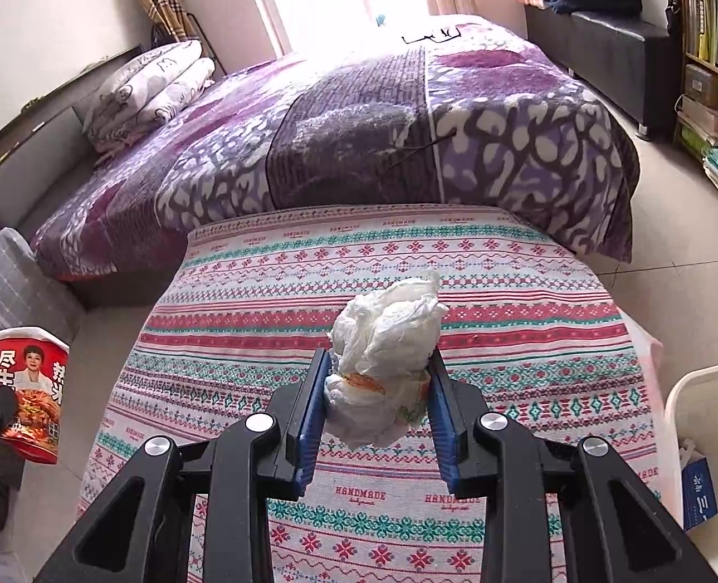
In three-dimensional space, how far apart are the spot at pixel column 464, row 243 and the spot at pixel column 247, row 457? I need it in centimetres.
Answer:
34.7 cm
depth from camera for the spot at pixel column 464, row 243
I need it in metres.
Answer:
0.368 m
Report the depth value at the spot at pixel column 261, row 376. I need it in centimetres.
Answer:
33.4 cm
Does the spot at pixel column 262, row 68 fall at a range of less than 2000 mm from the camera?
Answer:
Yes
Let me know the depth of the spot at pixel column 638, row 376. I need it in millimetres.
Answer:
209 mm
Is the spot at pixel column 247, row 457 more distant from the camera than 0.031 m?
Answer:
Yes
